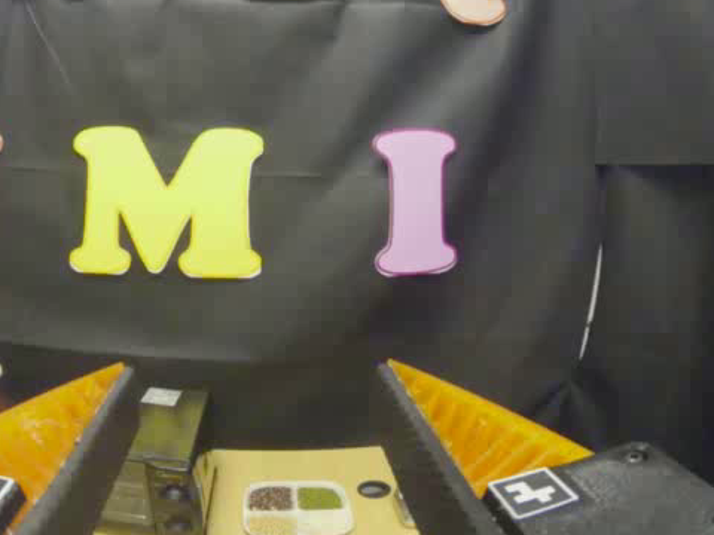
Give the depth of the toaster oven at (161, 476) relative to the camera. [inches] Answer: 18.8 in
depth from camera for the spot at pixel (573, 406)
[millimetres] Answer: 970 mm
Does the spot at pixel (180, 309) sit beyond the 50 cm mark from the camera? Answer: Yes
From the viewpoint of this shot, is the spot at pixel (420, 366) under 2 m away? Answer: Yes
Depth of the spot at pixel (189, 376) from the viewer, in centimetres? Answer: 82.2 cm
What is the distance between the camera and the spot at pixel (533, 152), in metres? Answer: 0.882 m
